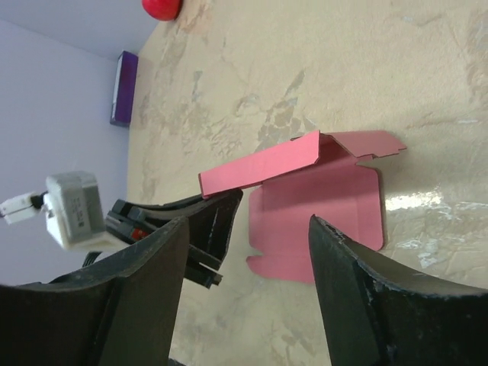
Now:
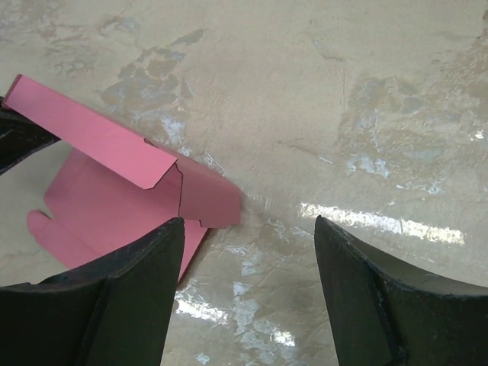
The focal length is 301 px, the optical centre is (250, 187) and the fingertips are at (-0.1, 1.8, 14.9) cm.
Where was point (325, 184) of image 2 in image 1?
[477, 145]
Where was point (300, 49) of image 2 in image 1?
[392, 34]
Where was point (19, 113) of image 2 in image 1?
[213, 194]
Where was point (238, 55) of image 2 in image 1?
[338, 73]
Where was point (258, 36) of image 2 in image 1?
[349, 48]
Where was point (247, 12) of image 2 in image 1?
[331, 34]
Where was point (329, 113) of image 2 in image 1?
[450, 74]
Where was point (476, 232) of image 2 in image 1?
out of view
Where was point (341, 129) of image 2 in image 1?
[472, 81]
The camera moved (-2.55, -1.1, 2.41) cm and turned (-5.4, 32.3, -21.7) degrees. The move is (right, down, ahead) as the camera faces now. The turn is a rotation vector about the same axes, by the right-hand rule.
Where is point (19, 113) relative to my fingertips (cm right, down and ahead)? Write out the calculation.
In image 1: (213, 194)
Lens distortion: too large to triangulate
Estimated depth ≈ 20.5 cm
Right of the camera ≈ -16.0 cm
Down from the camera ≈ -5.1 cm
Offset = (right, down, depth) − fingertips = (-16.0, -5.1, 20.5) − (-0.1, 1.8, 14.9) = (-15.9, -6.9, 5.6) cm
Is that point where the fingertips would close? no
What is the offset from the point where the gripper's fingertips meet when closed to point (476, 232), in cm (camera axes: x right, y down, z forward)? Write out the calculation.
In image 1: out of view, so can't triangulate
Estimated depth ≈ 18.5 cm
Right of the camera ≈ 14.1 cm
Down from the camera ≈ 2.8 cm
Offset = (right, down, depth) − fingertips = (14.1, 2.8, 18.5) − (-0.1, 1.8, 14.9) = (14.2, 1.0, 3.6) cm
Is that point where the fingertips would close? no
